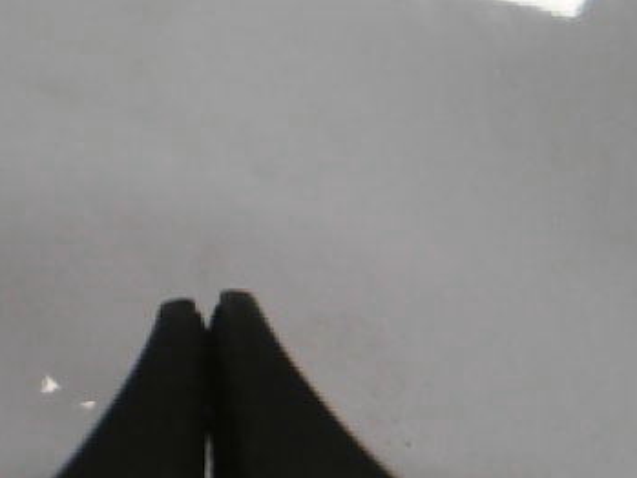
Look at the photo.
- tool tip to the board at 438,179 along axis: 8.0 centimeters
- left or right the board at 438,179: right
